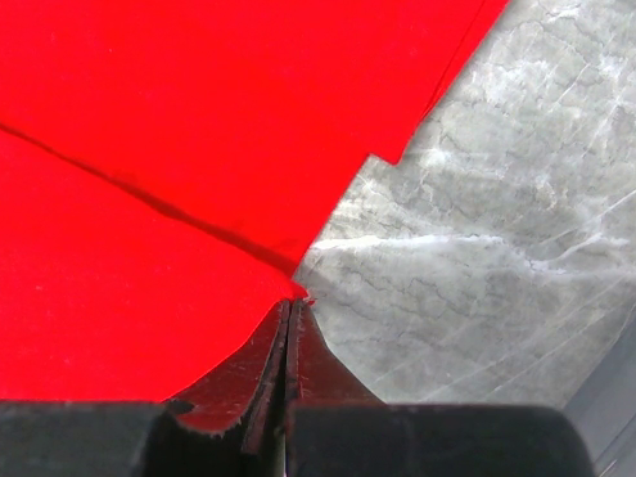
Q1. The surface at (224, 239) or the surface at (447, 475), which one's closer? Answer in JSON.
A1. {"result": "surface at (447, 475)"}

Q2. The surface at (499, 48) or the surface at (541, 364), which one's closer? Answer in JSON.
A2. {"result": "surface at (499, 48)"}

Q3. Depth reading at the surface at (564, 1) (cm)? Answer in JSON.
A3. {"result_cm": 15.0}

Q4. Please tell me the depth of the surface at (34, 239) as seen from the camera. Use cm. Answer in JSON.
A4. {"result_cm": 16.5}

